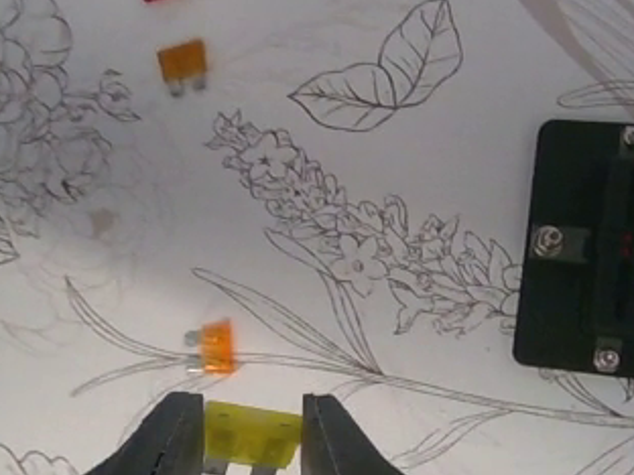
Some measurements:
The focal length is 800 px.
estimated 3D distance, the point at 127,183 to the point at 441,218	12.6 centimeters
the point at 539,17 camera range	29.7 centimeters
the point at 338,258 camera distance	30.1 centimeters
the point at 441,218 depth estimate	29.5 centimeters
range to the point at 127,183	32.3 centimeters
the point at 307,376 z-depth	29.7 centimeters
